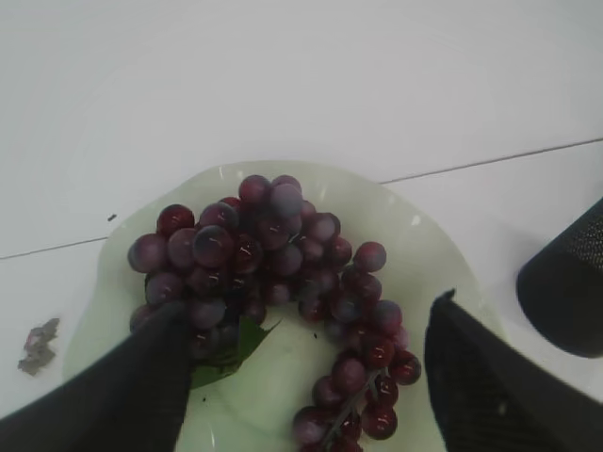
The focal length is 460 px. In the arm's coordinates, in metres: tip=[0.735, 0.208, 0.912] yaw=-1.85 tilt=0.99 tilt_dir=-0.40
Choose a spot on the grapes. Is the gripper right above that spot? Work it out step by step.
Grapes: at (255, 245)
Spot straight below the gripper: (255, 442)
Offset right in the image ≈ -0.012 m
Offset up in the image ≈ 0.071 m
Image right, in the arm's axes = (cos(yaw), sin(yaw)) = (cos(-1.85), sin(-1.85)) = (-0.276, -0.961)
Image up, in the arm's axes = (-sin(yaw), cos(yaw)) = (0.961, -0.276)
Move = offset right × image right + offset up × image up = -0.012 × (-0.276, -0.961) + 0.071 × (0.961, -0.276) = (0.072, -0.008) m
New position = tip + move = (0.735, 0.208) + (0.072, -0.008) = (0.807, 0.200) m
Length of the move = √(0.072² + (-0.008)²) = 0.072 m
Lined up (within 0.02 m)? 0.072 ≥ 0.02, so no
